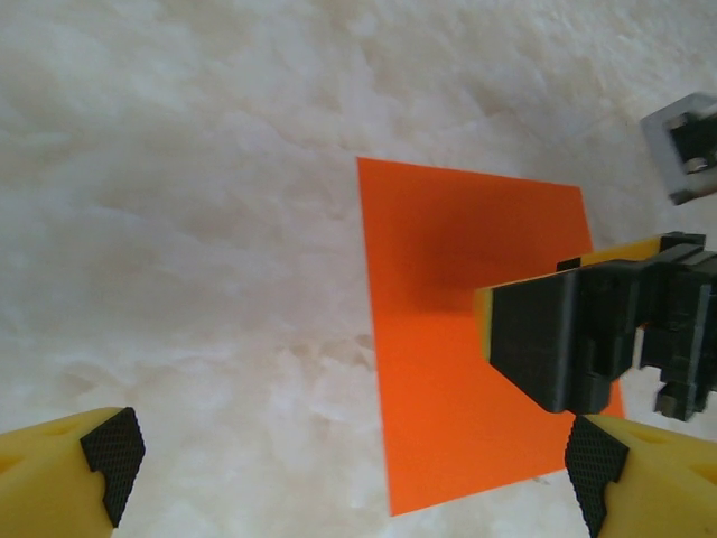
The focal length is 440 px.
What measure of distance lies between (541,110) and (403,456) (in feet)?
0.91

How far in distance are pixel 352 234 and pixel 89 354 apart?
139 millimetres

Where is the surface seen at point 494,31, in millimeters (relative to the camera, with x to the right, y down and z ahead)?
(111, -187, 339)

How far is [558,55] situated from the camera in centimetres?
36.9

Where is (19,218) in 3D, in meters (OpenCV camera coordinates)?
(-0.137, -0.023, 0.181)

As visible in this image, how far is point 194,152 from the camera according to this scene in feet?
0.71

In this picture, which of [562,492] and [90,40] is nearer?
[90,40]

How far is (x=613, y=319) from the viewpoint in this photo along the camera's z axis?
162 mm

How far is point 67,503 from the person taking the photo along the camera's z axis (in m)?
0.07

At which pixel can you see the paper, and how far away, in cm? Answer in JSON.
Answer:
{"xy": [448, 370], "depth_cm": 25.5}

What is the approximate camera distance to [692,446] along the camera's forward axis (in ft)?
0.24

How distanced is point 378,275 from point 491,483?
0.446ft

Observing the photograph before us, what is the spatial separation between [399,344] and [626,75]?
1.195 ft

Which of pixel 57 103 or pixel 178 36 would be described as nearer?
pixel 57 103

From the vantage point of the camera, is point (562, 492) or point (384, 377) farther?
point (562, 492)

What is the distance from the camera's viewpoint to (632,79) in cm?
41.3

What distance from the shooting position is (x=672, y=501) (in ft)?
0.21

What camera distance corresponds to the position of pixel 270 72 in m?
0.25
